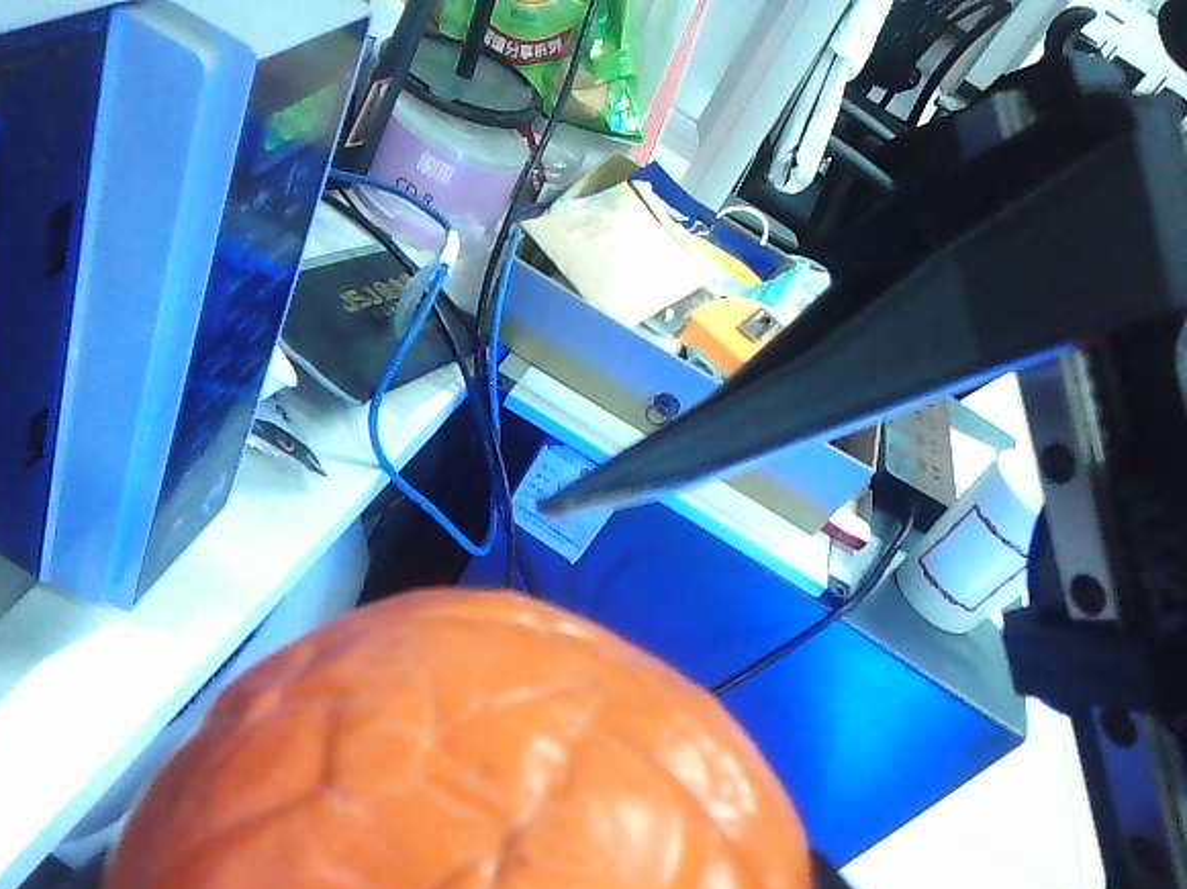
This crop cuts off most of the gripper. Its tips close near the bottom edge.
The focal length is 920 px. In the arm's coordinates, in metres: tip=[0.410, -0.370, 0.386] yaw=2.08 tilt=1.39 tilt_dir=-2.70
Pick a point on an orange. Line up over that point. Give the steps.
Orange: pixel (475, 800)
Spot straight below the gripper: (460, 864)
Offset right in the image ≈ -0.006 m
Offset up in the image ≈ -0.006 m, after correcting for the viewing angle (in raw pixels, the point is above the landing spot)
Image right, in the arm's axes = (cos(yaw), sin(yaw)) = (cos(2.08), sin(2.08)) = (-0.487, 0.873)
Image up, in the arm's axes = (-sin(yaw), cos(yaw)) = (-0.873, -0.487)
Move = offset right × image right + offset up × image up = -0.006 × (-0.487, 0.873) + (-0.006) × (-0.873, -0.487) = (0.008, -0.002) m
Target = tip + move = (0.410, -0.370) + (0.008, -0.002) = (0.418, -0.372) m
Length of the move = √(0.008² + (-0.002)²) = 0.008 m
Already lined up (within 0.02 m)? 0.008 < 0.02, so yes
